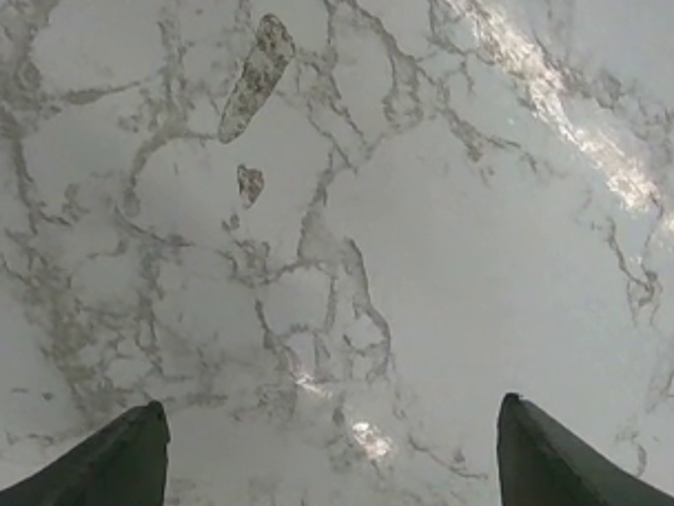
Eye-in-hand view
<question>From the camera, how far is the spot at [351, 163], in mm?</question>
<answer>Estimated at 188 mm.</answer>
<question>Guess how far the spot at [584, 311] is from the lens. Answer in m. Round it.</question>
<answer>Approximately 0.21 m.</answer>
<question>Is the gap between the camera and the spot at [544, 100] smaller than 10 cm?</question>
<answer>no</answer>
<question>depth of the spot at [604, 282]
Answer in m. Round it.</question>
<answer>The spot at [604, 282] sits about 0.21 m away.</answer>
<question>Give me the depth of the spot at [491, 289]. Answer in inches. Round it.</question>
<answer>Its depth is about 8 in.</answer>
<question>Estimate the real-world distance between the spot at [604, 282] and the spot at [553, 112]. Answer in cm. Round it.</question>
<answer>Approximately 4 cm.</answer>
